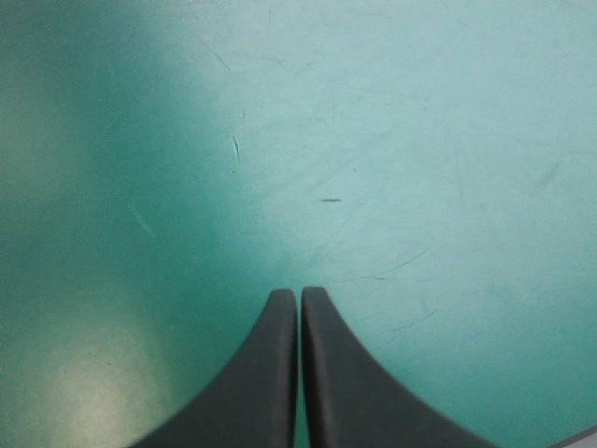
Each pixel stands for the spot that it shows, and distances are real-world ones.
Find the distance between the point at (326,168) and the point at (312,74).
Around 47 mm.
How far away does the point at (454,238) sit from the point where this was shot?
Around 201 mm.
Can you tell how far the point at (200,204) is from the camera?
Around 205 mm.
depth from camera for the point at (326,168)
Around 208 mm.
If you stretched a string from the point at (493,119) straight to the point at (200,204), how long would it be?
Around 139 mm.
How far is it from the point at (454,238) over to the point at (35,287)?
Around 180 mm.
